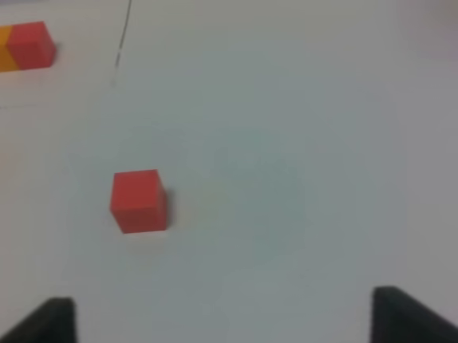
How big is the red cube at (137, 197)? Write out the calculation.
Real size ≈ 5.0 cm
Endpoints: (135, 172), (140, 231)
Size in the image = sqrt((140 - 135)^2 + (231 - 172)^2) = 59 px
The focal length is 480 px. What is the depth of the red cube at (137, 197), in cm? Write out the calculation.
Depth = focal length * real size / size in the image = 480 * 5.0 / 59 = 40.7 cm
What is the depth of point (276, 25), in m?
0.574
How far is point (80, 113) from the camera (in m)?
0.516
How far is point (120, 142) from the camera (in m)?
0.482
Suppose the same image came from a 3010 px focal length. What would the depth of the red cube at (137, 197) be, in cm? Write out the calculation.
Depth = focal length * real size / size in the image = 3010 * 5.0 / 59 = 255.1 cm
